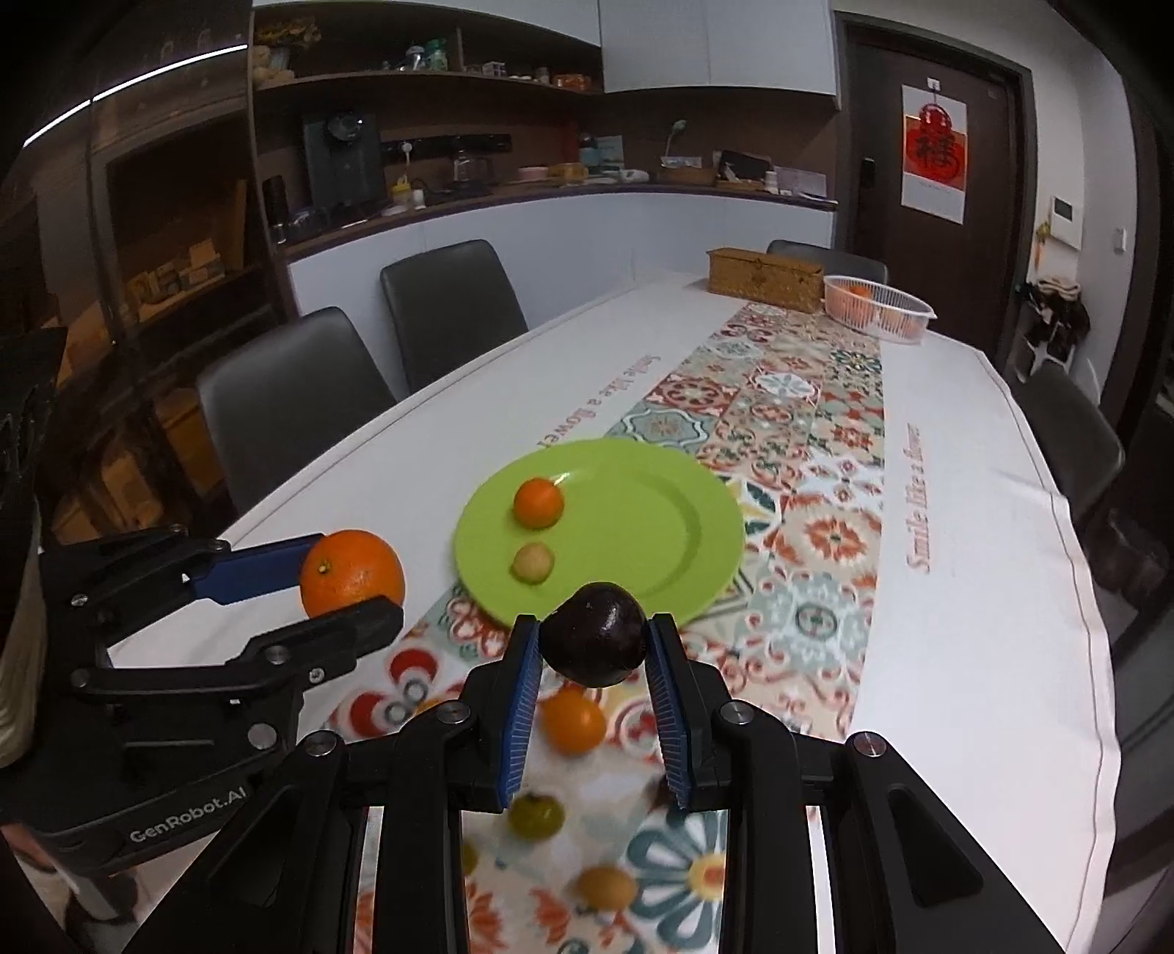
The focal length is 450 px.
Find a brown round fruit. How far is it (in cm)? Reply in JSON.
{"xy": [609, 889], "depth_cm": 15.0}
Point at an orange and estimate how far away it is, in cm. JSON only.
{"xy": [348, 568], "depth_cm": 13.1}
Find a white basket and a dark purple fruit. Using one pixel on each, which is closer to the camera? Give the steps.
White basket: pixel (874, 310), depth ≈ 69.8 cm
Dark purple fruit: pixel (593, 641), depth ≈ 10.7 cm
Comparison: 10.7 < 69.8
Closer: dark purple fruit
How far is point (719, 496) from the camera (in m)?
0.356
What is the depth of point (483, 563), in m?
0.319
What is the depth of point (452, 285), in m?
1.024
